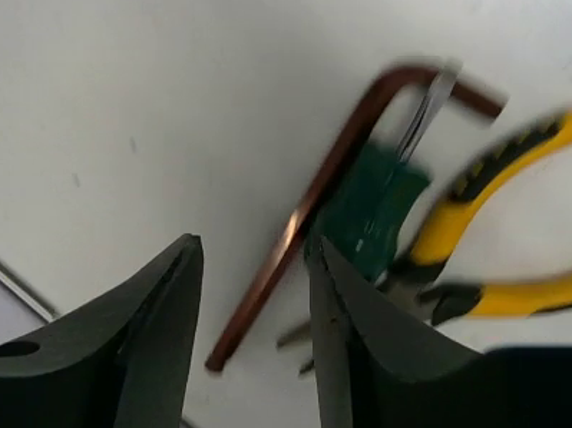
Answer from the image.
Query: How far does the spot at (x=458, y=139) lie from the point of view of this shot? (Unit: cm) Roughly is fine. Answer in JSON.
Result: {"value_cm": 22}
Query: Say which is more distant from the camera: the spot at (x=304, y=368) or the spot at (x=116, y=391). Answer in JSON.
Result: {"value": "spot at (x=304, y=368)"}
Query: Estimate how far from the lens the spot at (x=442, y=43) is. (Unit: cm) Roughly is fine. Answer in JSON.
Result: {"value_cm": 21}
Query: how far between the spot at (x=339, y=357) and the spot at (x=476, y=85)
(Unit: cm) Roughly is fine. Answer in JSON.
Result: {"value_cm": 15}
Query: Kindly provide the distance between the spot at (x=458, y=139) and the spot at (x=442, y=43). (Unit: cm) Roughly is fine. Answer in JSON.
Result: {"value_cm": 4}
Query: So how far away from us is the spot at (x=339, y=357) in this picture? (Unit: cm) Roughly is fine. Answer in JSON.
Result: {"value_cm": 9}
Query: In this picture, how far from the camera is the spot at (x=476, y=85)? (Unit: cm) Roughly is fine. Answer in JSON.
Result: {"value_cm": 21}
